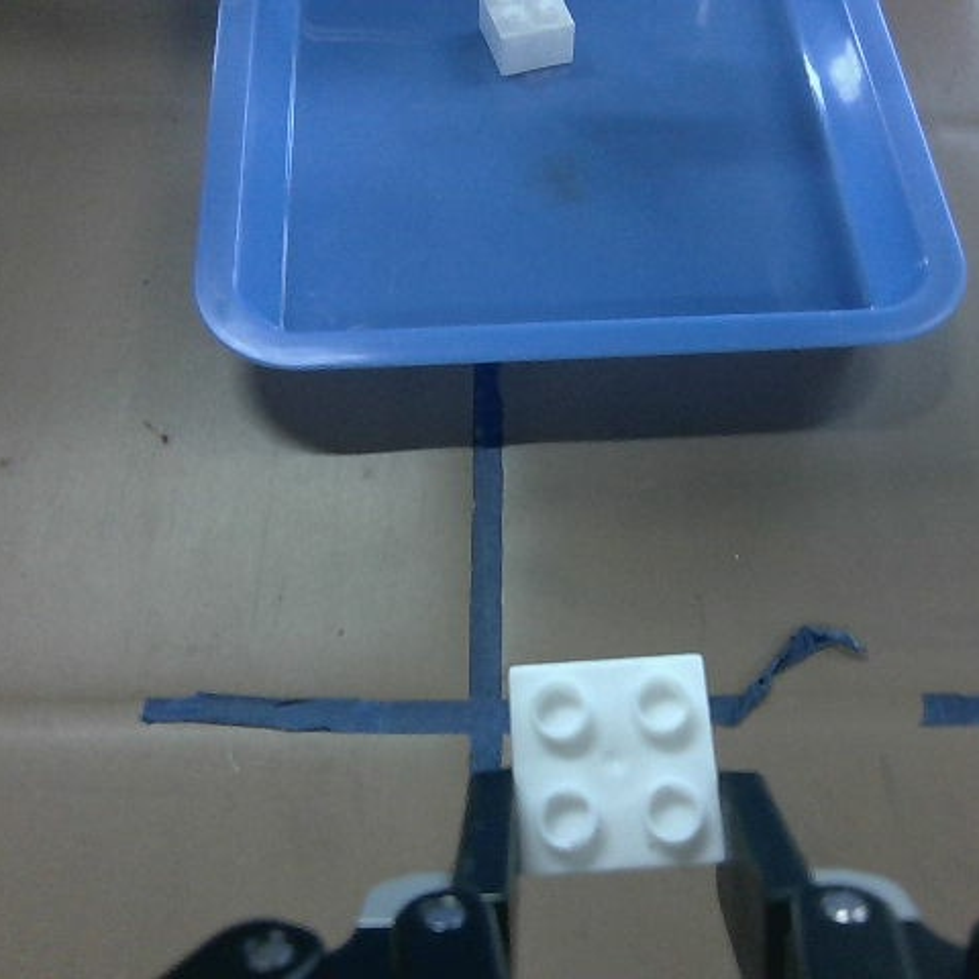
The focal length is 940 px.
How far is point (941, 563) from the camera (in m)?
0.313
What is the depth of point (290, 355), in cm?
29.9
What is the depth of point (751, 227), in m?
0.370
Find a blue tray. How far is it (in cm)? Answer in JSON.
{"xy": [716, 184], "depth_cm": 37.9}
